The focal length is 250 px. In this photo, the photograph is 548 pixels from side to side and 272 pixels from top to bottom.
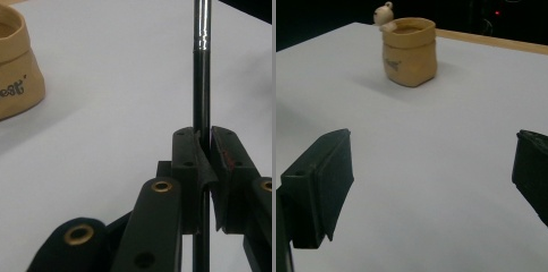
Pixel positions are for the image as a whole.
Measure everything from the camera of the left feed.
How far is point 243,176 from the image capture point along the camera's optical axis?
0.074 m

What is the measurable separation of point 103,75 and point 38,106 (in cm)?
8.4

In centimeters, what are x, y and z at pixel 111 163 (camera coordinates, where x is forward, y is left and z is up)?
(22.9, 2.1, -2.5)

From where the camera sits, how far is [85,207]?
202mm

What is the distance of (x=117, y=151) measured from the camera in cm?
23.8

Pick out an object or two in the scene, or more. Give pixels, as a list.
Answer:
- barrel (201, 23)

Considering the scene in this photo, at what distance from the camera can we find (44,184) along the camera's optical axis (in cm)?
21.4

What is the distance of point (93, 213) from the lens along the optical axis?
199 millimetres

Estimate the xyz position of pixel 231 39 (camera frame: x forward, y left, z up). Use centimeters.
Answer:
(39.0, -16.0, 16.3)

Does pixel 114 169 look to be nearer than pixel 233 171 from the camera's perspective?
No

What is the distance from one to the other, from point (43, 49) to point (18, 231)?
9.08 inches

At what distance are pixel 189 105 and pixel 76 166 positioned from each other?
144 mm

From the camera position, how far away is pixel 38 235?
0.189 meters

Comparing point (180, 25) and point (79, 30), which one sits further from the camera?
point (180, 25)

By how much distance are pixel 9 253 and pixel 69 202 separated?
0.159 ft

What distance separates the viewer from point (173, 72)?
1.059 feet

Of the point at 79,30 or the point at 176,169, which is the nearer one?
the point at 176,169

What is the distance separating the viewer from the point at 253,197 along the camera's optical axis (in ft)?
0.217
